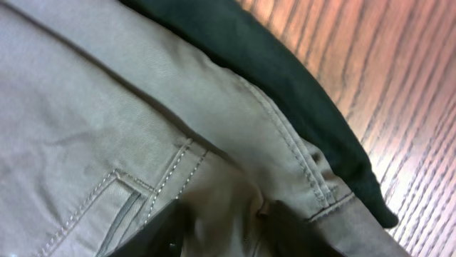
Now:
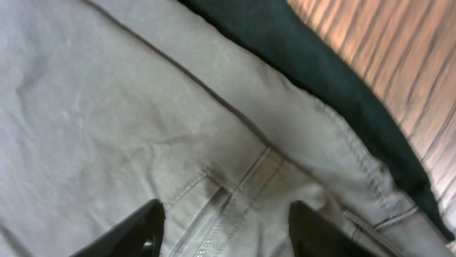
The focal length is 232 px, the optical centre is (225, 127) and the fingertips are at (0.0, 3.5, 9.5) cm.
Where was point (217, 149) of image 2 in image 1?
[126, 144]
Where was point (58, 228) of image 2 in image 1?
out of view
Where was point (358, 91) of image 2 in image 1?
[285, 64]
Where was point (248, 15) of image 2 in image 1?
out of view
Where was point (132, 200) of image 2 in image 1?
[17, 222]
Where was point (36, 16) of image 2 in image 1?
out of view
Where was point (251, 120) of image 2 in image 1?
[164, 105]
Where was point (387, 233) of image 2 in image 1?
[324, 224]
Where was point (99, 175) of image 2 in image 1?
out of view
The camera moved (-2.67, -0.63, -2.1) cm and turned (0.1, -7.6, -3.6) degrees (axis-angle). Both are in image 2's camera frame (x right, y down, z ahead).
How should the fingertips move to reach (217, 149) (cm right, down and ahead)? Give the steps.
Same point in image 1: (126, 144)
Lens distortion: small
Corrected for the turn = (126, 144) rotated by (-0.1, 7.6, 3.6) degrees = (160, 139)
Parallax in x = 160 - 217 = -57 px
Pixels from centre = 160 - 225 = -65 px
Depth = (focal length · move right - pixels from centre · move ahead) / parallax = (232 · (-2.67) - (-65) · (-2.1)) / (-57) = (-619.44 - 136.5) / (-57) = -755.94 / (-57) = 13.3 cm
Right of the camera = (x - centre x) · depth / focal length = (217 - 225) · 13.3 / 232 = -0.5 cm
Down from the camera = (y - centre y) · depth / focal length = (149 - 127) · 13.3 / 232 = 1.3 cm
Offset = (right, down, depth) - fingertips = (-0.5, 1.3, 13.3) - (0.0, 3.5, 9.5) = (-0.5, -2.2, 3.8) cm
Would the fingertips close on that exact spot? no
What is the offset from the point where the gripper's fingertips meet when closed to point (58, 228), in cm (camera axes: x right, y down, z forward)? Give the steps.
Same point in image 1: out of view, so can't triangulate
Depth ≈ 16.0 cm
Right of the camera ≈ -11.7 cm
Down from the camera ≈ 7.0 cm
Offset = (right, down, depth) - fingertips = (-11.7, 7.0, 16.0) - (0.0, 3.5, 9.5) = (-11.7, 3.5, 6.5) cm
Would the fingertips close on that exact spot? no
